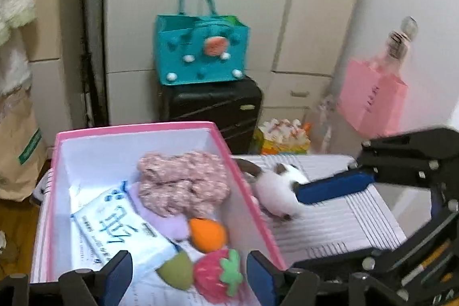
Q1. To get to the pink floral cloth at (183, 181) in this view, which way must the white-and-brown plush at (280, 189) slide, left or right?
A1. left

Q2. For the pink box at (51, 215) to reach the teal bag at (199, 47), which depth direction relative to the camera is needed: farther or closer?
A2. farther

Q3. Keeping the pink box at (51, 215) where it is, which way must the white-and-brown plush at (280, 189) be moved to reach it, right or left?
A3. left

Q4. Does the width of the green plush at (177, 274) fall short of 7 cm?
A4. yes

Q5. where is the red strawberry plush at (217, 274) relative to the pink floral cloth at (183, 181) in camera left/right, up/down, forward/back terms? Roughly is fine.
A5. right 4 cm / down 10 cm / back 3 cm

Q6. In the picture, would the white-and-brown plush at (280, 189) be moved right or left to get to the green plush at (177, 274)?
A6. left

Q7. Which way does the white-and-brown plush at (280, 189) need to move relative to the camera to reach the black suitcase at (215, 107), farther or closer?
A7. farther

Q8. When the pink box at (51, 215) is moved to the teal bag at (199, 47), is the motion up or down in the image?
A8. up

